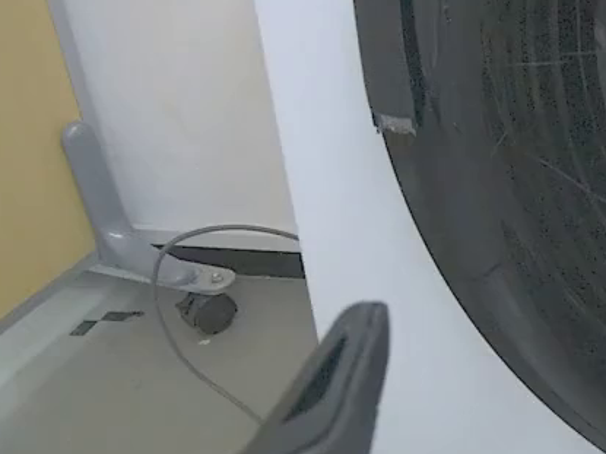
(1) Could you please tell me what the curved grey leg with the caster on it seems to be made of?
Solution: It seems to be made of smooth grey plastic or painted metal.
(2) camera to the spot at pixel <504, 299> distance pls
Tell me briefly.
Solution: That's 12.6 inches.
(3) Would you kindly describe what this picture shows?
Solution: A dark gripper finger reaches in beside a white panel with a large, dark round opening or door, while a grey leg on a caster, a loose grey cable and a yellow panel are seen to the left on a pale floor.
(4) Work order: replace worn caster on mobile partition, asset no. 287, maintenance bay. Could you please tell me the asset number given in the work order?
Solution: Asset no. 287
